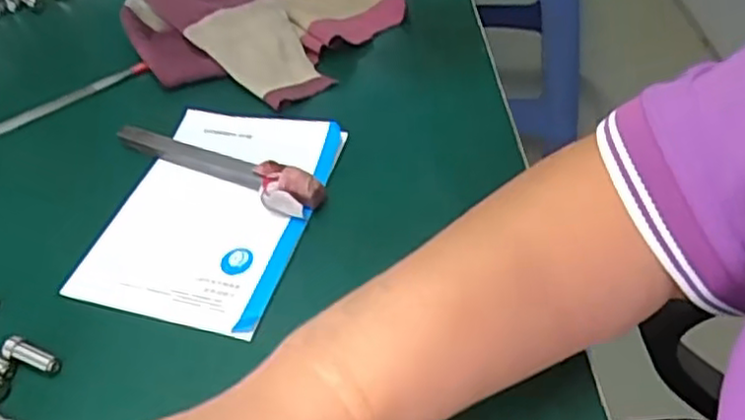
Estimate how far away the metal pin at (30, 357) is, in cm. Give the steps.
Edge pixels: (2, 344), (60, 365)
Actual size ≈ 2.9 cm
Size in the image = √((60 - 2)² + (365 - 344)²) = 62 px
Focal length ≈ 710 px
Distance = focal length × actual size / size in the image = 710 × 2.9 / 62 = 33.2 cm
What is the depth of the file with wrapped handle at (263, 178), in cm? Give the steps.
Edge pixels: (124, 125), (321, 203)
Actual size ≈ 11.8 cm
Size in the image = √((321 - 124)² + (203 - 125)²) = 212 px
Distance = focal length × actual size / size in the image = 710 × 11.8 / 212 = 39.5 cm
